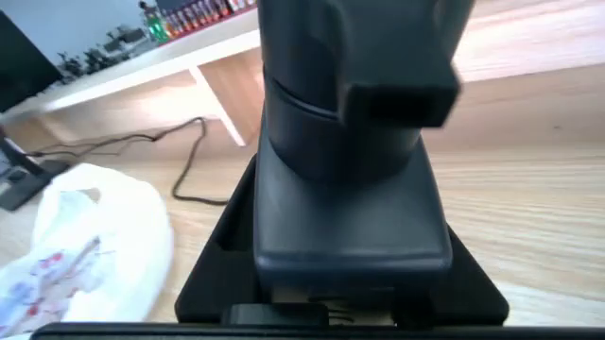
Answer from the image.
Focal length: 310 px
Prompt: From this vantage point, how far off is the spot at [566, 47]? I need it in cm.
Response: It's about 36.0 cm away.

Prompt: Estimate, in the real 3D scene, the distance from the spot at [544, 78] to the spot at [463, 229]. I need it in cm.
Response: Just about 25.6 cm.

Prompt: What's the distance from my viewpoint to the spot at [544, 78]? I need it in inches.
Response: Maybe 15.2 in.

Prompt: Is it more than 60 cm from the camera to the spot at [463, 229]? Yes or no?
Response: No.

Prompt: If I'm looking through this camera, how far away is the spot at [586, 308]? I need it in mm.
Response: I'd say 204 mm.

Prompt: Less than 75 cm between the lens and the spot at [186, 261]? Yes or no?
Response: Yes.

